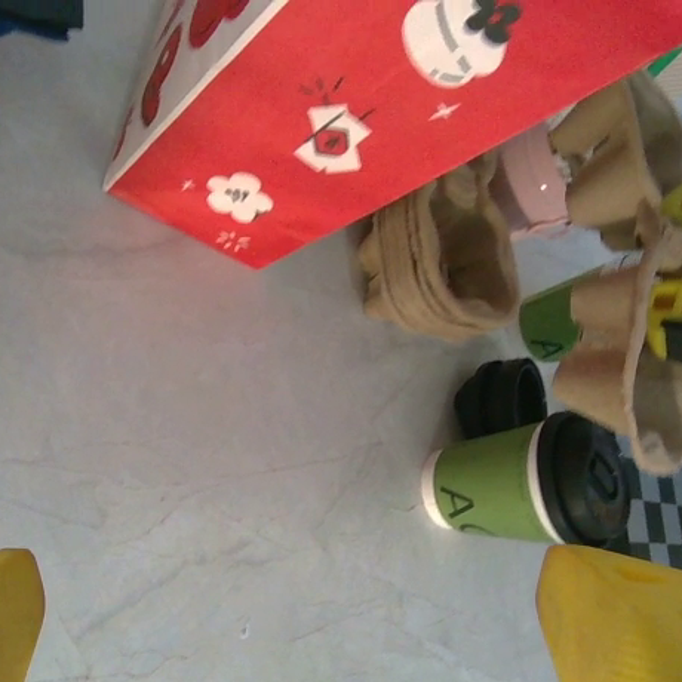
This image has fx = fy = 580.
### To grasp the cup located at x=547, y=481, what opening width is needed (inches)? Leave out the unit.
2.8

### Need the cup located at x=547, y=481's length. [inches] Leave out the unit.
5.2

